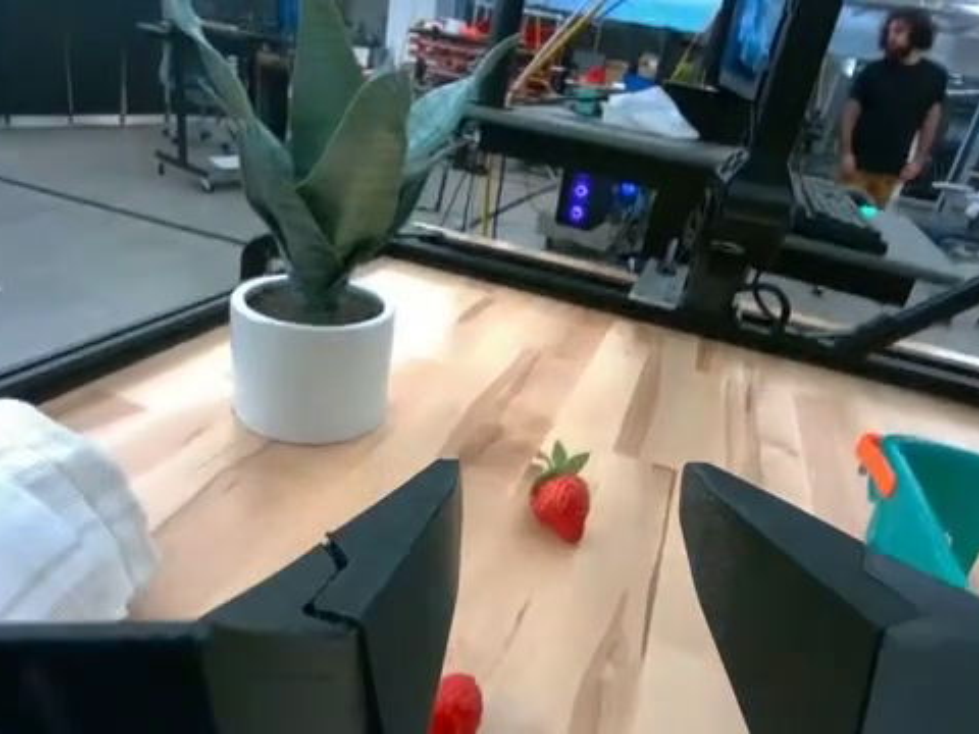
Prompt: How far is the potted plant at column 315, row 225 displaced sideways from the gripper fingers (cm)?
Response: left by 12.7 centimeters

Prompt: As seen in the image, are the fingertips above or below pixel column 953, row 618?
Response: above

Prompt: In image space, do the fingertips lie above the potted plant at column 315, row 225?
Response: no

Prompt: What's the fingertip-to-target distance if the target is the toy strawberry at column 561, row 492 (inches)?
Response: 11.2 inches

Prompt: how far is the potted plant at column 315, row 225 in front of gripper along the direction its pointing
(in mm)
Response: 291 millimeters

